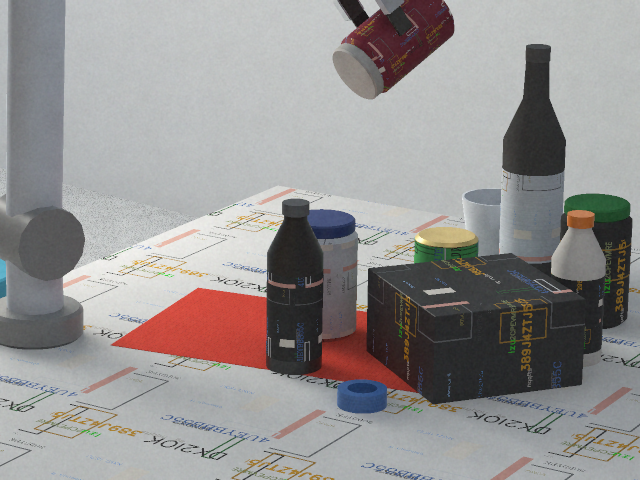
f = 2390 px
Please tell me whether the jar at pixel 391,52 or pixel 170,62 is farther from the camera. pixel 170,62
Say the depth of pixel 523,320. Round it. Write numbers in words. two hundred fifty-five centimetres
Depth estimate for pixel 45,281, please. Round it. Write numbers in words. two hundred sixty-nine centimetres
